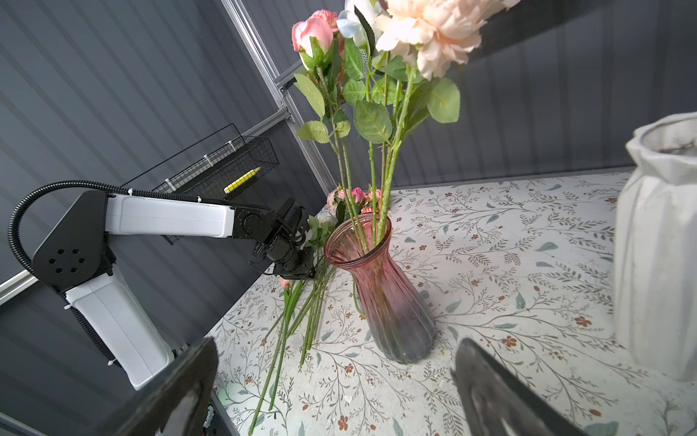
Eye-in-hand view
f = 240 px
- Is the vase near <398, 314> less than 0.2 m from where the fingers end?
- no
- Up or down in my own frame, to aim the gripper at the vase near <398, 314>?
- down
